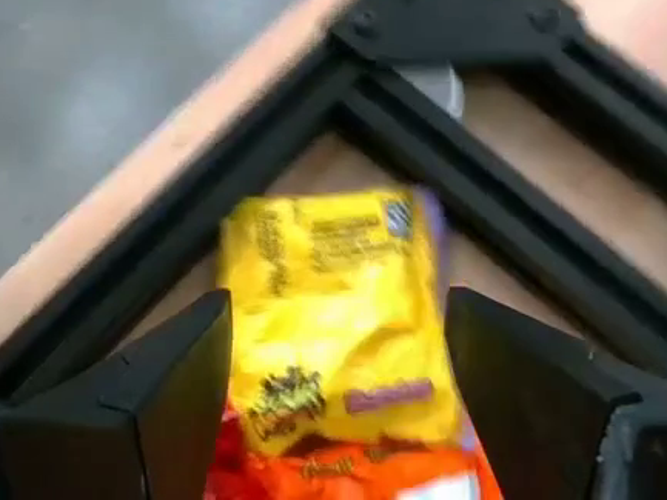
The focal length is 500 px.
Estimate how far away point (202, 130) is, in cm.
17.0
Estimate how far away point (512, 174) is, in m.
0.151
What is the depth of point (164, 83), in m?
1.122
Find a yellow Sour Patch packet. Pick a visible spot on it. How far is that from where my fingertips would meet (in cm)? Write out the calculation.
Where the fingertips would meet: pixel (347, 308), depth ~ 10.9 cm
Yellow Sour Patch packet: pixel (342, 377), depth ~ 13.6 cm
Forward = object depth - fingertip depth = 13.6 - 10.9 = 2.7 cm
Right of the fingertips ~ 0.1 cm
Down from the fingertips ~ 2.3 cm
Total distance = sqrt(forward**2 + right**2 + down**2) = sqrt(2.7**2 + 0.1**2 + 2.3**2) = 3.5 cm
